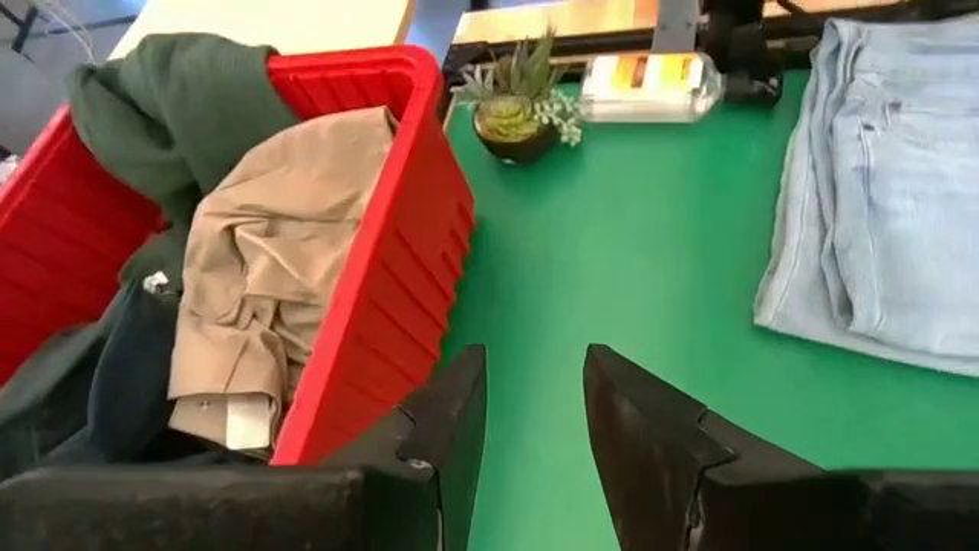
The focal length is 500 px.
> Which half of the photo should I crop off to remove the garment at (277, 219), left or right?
left
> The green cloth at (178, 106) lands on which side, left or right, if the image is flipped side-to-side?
right
